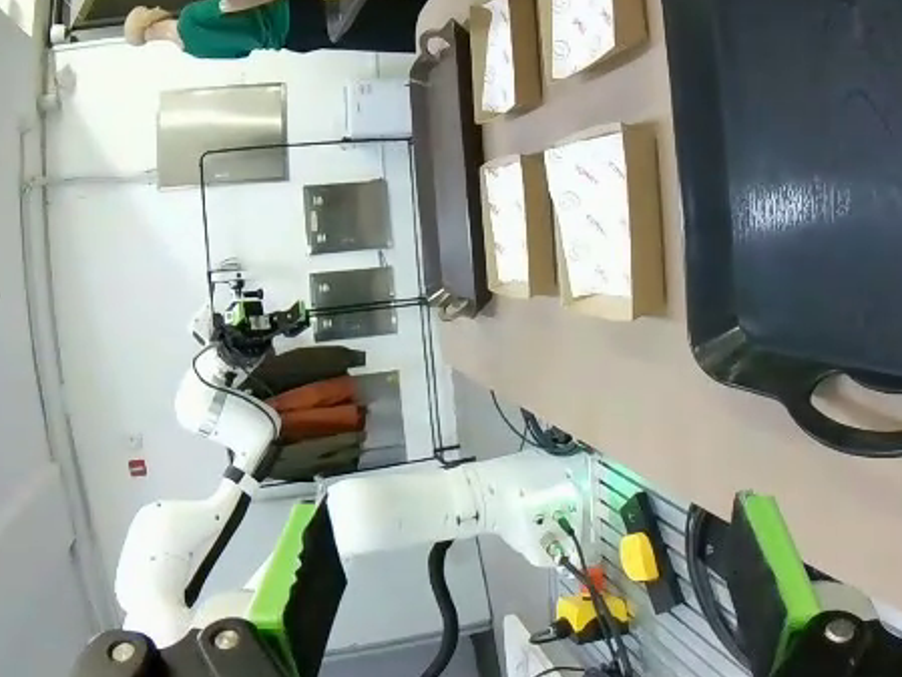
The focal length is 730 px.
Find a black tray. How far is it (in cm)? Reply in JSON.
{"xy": [444, 133], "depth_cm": 97.2}
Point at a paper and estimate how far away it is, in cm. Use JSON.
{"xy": [583, 35], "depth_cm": 56.8}
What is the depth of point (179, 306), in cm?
366.2
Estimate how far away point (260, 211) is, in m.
3.748
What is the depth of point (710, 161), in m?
0.433
